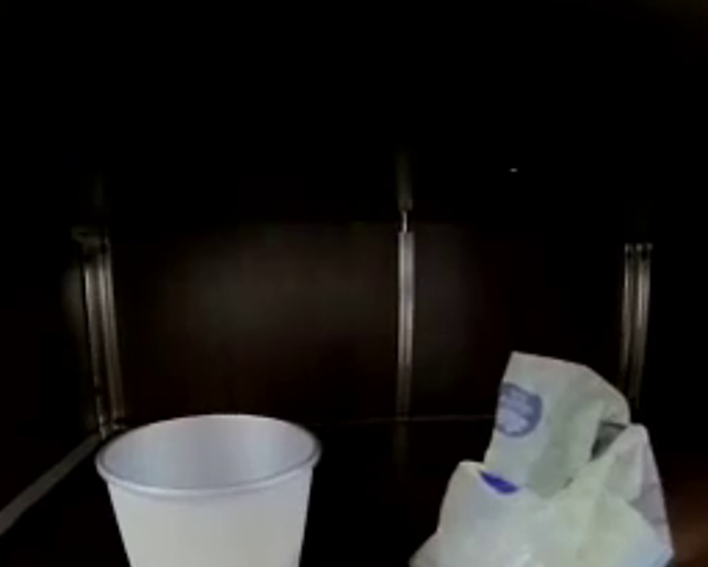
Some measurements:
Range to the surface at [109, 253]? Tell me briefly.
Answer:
Depth: 398 millimetres.
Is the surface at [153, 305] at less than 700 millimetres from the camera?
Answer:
yep
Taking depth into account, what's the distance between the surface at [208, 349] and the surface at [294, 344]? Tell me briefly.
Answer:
Estimated: 90 millimetres.
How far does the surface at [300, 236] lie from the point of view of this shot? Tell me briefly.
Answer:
Close to 447 millimetres.
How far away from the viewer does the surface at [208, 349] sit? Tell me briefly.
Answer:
Estimated at 411 millimetres.
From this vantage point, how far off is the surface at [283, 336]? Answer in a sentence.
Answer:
It's about 434 millimetres away.
